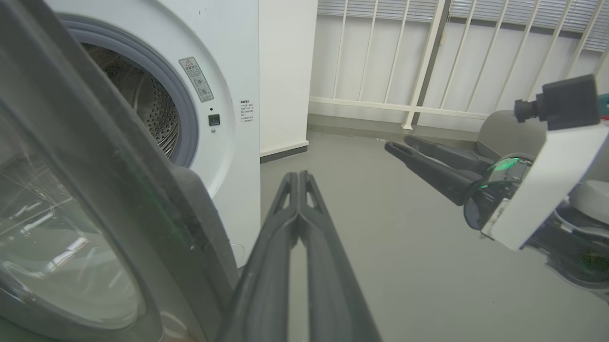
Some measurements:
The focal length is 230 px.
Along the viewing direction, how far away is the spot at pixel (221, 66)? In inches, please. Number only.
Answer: 16.8
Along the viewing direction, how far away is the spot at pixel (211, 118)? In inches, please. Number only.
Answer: 18.7
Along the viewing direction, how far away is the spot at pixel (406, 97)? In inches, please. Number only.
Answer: 65.2
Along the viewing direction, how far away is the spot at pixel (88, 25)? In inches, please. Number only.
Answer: 12.1
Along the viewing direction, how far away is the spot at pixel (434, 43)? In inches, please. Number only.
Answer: 55.5
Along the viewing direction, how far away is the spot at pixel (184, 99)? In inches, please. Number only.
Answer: 17.0
